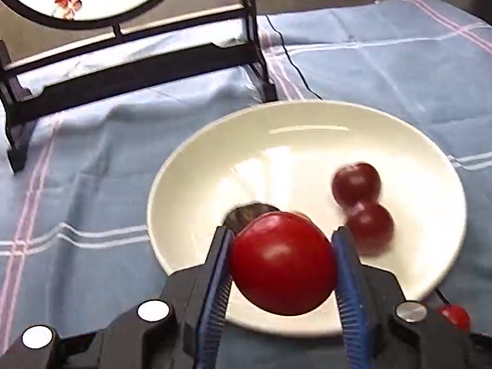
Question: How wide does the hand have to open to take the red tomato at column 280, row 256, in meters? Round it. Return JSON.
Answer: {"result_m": 0.03}

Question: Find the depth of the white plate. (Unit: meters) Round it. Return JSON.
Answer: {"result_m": 0.38}

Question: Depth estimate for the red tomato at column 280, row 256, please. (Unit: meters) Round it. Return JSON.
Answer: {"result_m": 0.10}

